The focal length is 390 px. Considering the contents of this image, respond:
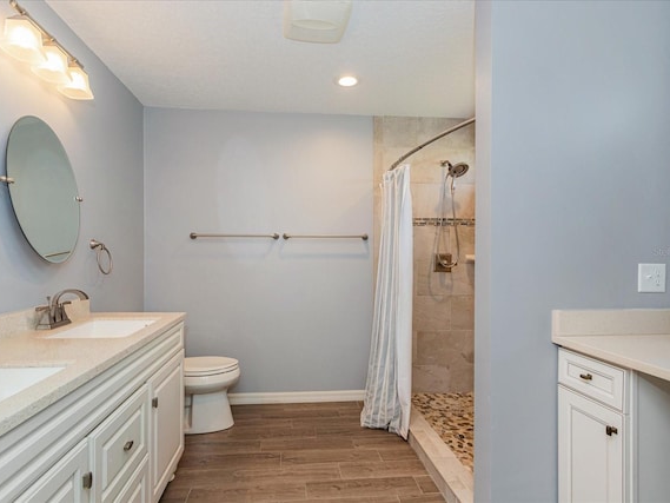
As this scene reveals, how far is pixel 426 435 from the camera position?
244cm

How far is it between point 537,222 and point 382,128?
6.68 ft

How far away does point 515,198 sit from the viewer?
1.45 m

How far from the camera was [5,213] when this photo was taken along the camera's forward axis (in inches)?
59.6

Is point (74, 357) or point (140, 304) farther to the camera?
point (140, 304)

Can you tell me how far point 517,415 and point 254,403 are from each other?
2.19 meters

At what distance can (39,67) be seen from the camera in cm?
160

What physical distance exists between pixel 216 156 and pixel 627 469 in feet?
9.76

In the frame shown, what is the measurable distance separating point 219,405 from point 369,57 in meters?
2.43

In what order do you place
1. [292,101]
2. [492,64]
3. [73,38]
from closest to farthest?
1. [492,64]
2. [73,38]
3. [292,101]

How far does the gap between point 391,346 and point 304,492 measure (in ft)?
3.43

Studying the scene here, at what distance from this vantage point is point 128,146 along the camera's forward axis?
2723 millimetres

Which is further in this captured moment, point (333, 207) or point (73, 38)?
point (333, 207)

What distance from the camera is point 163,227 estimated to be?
3032 mm

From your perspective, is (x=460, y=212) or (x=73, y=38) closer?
(x=73, y=38)

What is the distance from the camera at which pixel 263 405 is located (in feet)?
10.1

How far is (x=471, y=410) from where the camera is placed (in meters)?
2.96

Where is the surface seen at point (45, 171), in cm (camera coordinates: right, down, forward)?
(-133, -37, 174)

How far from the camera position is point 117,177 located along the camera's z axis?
8.32 feet

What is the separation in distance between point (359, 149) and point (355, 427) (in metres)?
2.13

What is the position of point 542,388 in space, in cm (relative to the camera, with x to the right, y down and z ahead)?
(76, 50, 147)

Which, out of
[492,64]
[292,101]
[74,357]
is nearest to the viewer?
[74,357]

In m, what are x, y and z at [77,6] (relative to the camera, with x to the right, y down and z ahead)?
(-1.19, -1.13, 1.76)
